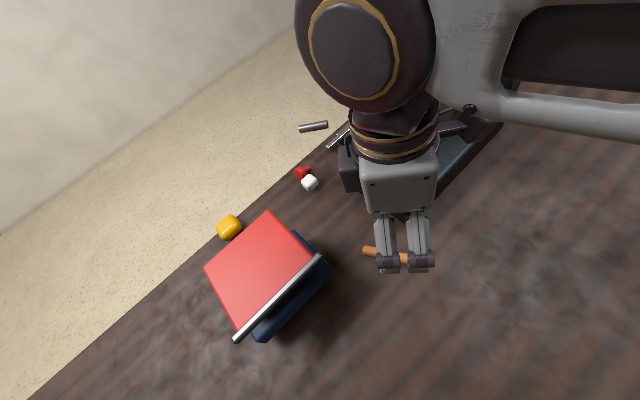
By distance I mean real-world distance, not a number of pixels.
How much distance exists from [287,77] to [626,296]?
9.005 feet

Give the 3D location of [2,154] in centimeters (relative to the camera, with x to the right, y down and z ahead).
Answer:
(-283.6, -40.6, 218.8)

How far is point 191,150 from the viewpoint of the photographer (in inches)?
91.69

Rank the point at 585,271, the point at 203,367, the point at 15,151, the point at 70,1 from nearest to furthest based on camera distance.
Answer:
the point at 585,271 → the point at 203,367 → the point at 70,1 → the point at 15,151

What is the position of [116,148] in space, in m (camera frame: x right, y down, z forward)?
(-2.247, -0.569, 2.705)

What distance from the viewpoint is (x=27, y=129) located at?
86.86 inches

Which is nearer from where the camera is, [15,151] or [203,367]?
[203,367]

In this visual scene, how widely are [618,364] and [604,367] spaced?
1.5cm

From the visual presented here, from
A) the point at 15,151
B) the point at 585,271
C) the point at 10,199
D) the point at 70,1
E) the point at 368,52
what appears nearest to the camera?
the point at 368,52

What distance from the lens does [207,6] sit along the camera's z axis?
2.567 meters

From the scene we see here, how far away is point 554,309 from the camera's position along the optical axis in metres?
0.332

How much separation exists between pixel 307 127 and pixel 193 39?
3000 millimetres

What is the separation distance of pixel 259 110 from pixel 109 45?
147.1 cm

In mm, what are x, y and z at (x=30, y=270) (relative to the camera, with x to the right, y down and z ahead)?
(-2412, 587, 2041)

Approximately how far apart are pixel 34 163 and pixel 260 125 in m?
2.224

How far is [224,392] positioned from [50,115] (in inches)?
124.79

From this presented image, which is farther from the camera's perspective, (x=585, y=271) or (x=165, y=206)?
(x=165, y=206)

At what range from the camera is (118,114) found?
2.562 m

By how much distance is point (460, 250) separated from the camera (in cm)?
40.5

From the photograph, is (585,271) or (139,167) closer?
(585,271)

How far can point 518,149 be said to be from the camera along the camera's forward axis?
1.548ft

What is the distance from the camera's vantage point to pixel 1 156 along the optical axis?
2.191 m

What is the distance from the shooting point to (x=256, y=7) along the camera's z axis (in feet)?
9.380
